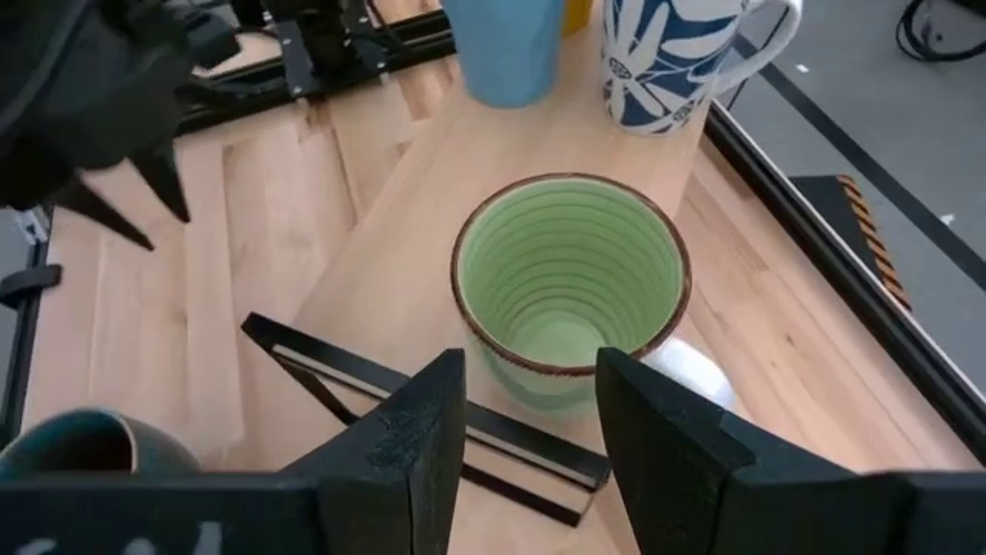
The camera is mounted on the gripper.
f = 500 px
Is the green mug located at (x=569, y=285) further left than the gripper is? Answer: No.
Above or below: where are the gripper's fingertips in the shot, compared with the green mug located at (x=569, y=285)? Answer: Below.
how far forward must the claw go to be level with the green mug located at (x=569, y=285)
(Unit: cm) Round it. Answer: Approximately 14 centimetres.
